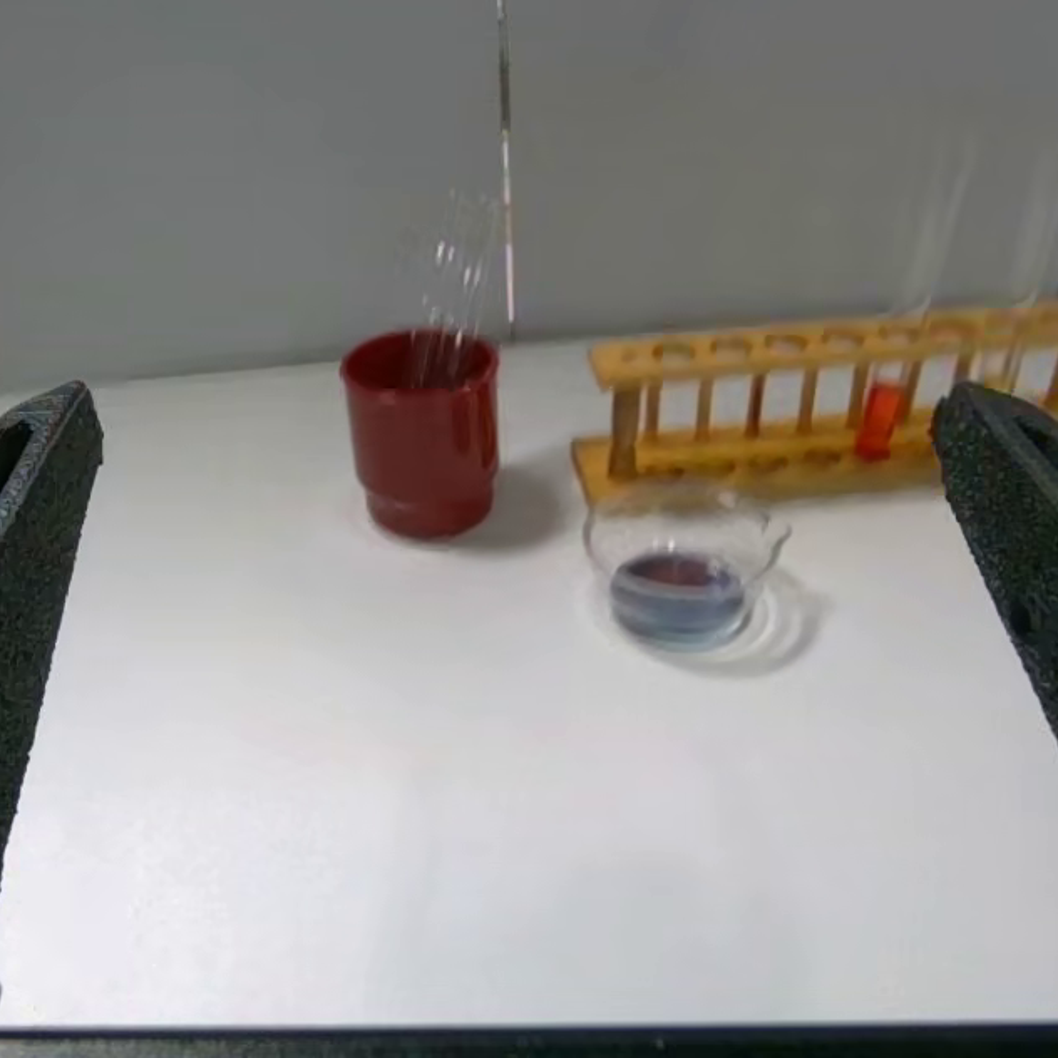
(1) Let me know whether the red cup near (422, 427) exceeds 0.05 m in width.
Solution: yep
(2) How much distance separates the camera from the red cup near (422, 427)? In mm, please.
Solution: 530 mm
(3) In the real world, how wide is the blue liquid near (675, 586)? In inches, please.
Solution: 2.4 in
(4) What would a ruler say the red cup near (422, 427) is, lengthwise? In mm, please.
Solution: 111 mm
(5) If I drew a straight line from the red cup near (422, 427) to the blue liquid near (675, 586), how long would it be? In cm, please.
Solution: 14.3 cm
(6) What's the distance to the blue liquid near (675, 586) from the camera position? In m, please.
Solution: 0.514 m
